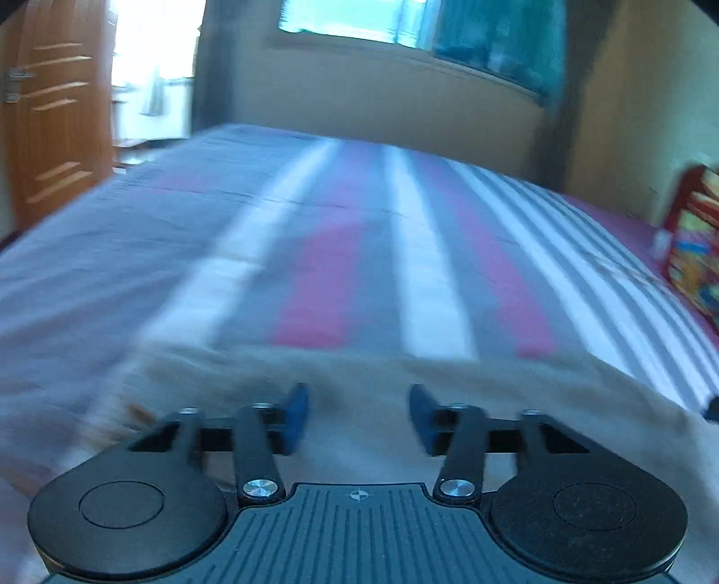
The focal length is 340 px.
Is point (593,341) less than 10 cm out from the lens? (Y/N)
N
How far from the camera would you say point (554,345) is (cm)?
Its depth is about 28.2 cm.
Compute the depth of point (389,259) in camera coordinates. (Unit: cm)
Looks like 36.0 cm.
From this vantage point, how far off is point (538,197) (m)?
Depth: 0.830 m.
